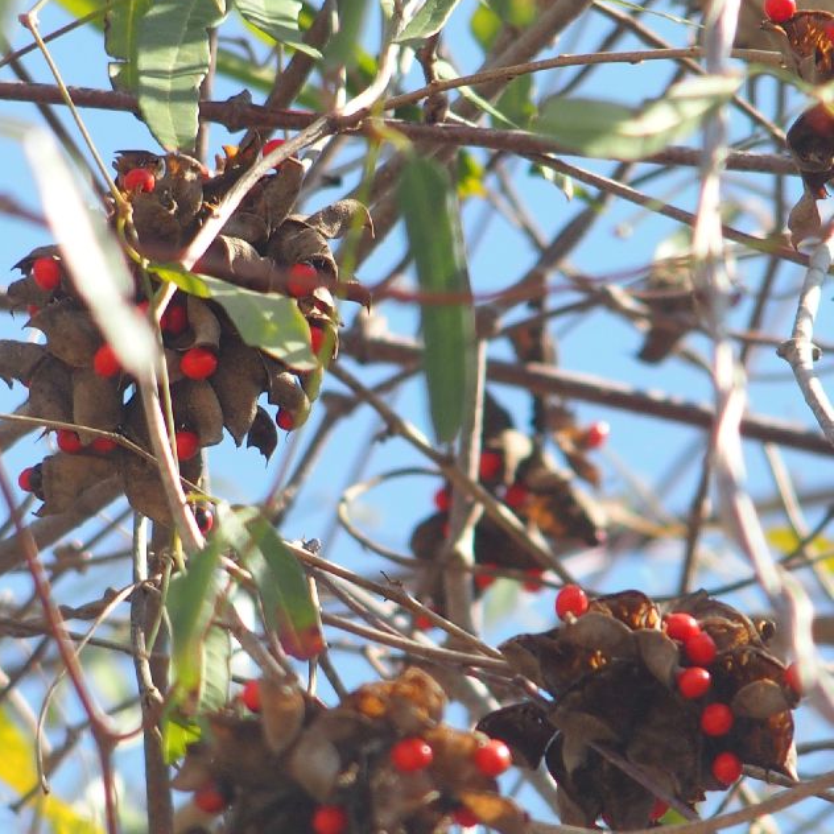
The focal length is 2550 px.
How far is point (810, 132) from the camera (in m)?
0.523
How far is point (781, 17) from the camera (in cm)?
52.6
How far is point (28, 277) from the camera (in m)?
0.506
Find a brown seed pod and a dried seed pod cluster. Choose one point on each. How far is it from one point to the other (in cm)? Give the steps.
Brown seed pod: at (9, 360), depth ≈ 50.9 cm
Dried seed pod cluster: at (184, 326), depth ≈ 49.8 cm
Difference across the image ≈ 3.6 cm
Depth difference = 50.9 - 49.8 = 1.1 cm
Distance = sqrt(difference across the image^2 + depth difference^2) = sqrt(3.6^2 + 1.1^2) = 3.8 cm
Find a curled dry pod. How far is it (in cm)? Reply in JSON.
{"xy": [239, 385], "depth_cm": 49.6}
